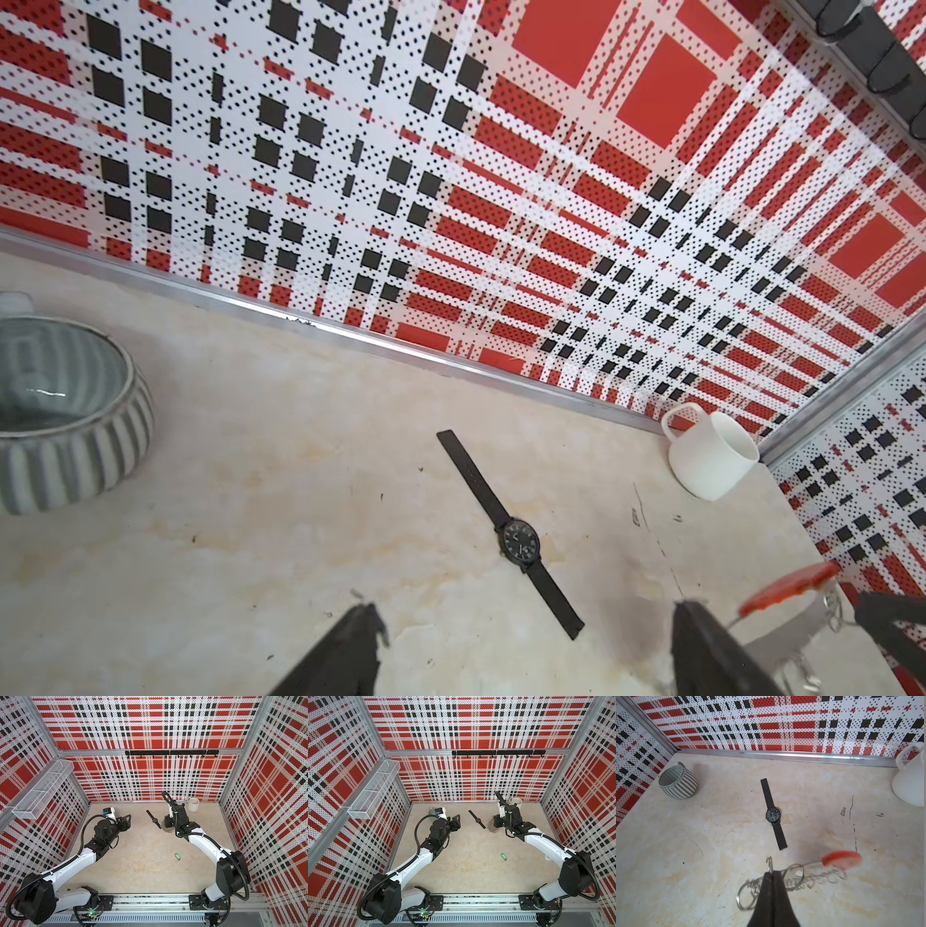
Prompt: Along the direction of approach, how far does the ribbed bowl at pixel <21, 414> lie ahead of the tips? I need it in centimetres. Format: JSON
Response: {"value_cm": 16.2}

Prompt: Relative to the hand, does the ribbed bowl at pixel <21, 414> fall on the left or right? Format: JSON
Response: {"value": "left"}

